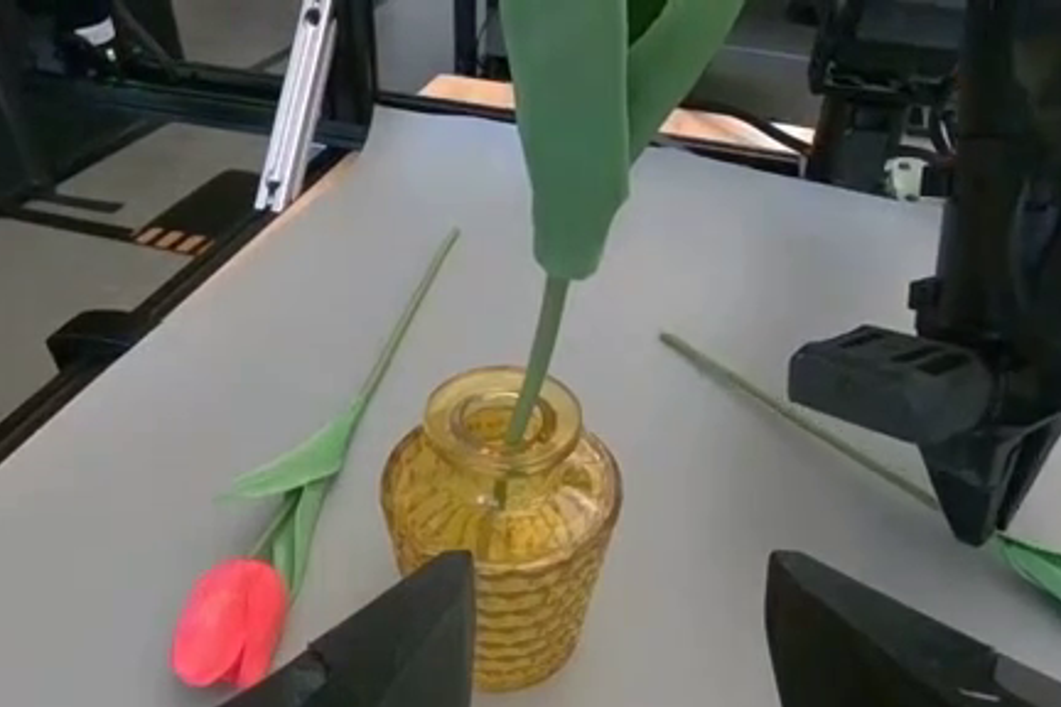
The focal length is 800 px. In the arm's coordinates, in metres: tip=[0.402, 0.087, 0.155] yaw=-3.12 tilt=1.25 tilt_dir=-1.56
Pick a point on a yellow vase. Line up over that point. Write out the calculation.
Yellow vase: pixel (499, 521)
Going straight down, the gripper lands: below the picture
Gap right in the picture ≈ -0.022 m
Gap up in the picture ≈ 0.082 m
Picture right, in the arm's axes = (cos(yaw), sin(yaw)) = (cos(-3.12), sin(-3.12)) = (-1.000, -0.022)
Picture up, in the arm's axes = (-sin(yaw), cos(yaw)) = (0.022, -1.000)
Move = gap right × picture right + gap up × picture up = -0.022 × (-1.000, -0.022) + 0.082 × (0.022, -1.000) = (0.024, -0.082) m
Goal = tip + move = (0.402, 0.087) + (0.024, -0.082) = (0.426, 0.005) m
Distance to move = √(0.024² + (-0.082)²) = 0.085 m
Lined up already (within 0.02 m)? 0.085 ≥ 0.02, so no
